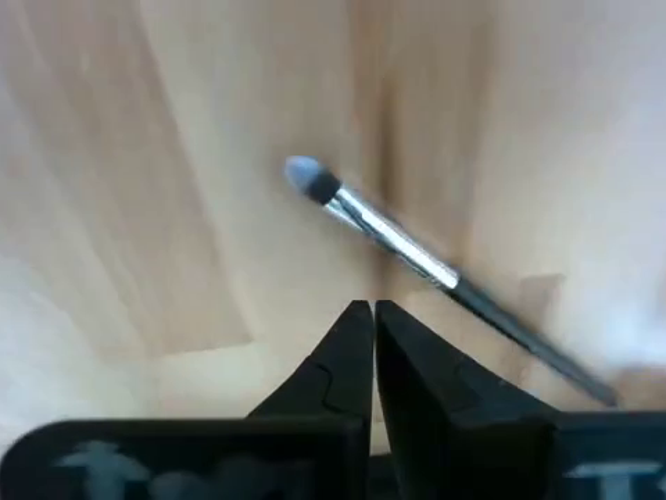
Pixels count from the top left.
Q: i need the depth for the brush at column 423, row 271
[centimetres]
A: 11.5
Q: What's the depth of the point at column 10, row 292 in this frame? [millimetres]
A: 109
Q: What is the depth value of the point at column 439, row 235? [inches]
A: 4.2
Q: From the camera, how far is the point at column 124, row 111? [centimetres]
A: 8.2
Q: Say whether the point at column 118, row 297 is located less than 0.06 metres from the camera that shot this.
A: nope
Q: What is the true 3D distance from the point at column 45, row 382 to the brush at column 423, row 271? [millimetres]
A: 115
